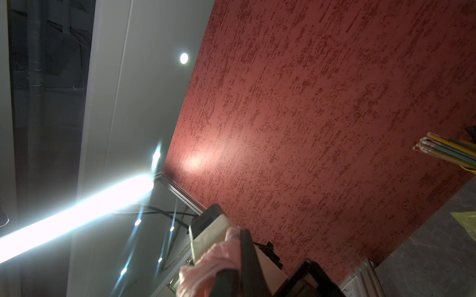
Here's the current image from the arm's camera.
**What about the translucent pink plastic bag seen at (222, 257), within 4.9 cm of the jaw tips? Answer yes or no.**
Yes

